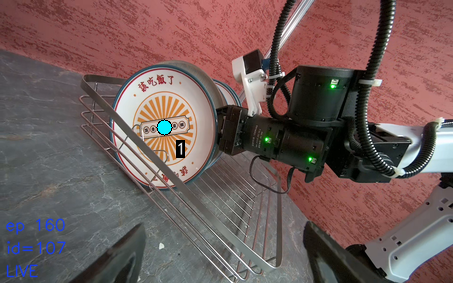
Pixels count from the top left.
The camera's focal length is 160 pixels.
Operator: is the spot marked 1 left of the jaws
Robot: yes
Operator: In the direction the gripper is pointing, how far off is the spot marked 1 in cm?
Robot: about 20.6 centimetres
